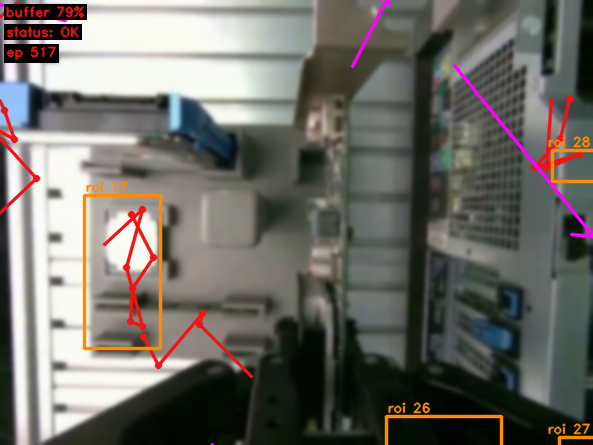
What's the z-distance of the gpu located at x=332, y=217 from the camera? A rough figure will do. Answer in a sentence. In this image, the depth of the gpu located at x=332, y=217 is roughly 139 mm.
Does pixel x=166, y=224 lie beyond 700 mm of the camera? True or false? false
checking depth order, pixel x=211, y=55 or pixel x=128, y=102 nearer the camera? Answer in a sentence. Of pixel x=211, y=55 and pixel x=128, y=102, the lower depth value goes to pixel x=128, y=102.
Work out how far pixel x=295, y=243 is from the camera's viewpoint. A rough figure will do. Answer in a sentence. In camera coordinates, pixel x=295, y=243 has a depth of 322 mm.
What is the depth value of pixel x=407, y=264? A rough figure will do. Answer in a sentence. In this image, the depth of pixel x=407, y=264 is roughly 317 mm.
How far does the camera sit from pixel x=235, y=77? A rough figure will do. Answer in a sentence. Looking through the camera, pixel x=235, y=77 is about 318 mm away.
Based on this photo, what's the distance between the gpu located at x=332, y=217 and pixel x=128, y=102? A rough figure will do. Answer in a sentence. The distance from the gpu located at x=332, y=217 to pixel x=128, y=102 is 111 mm.
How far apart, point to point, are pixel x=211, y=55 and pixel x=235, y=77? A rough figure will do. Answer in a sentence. Pixel x=211, y=55 and pixel x=235, y=77 sit about 29 mm from each other.
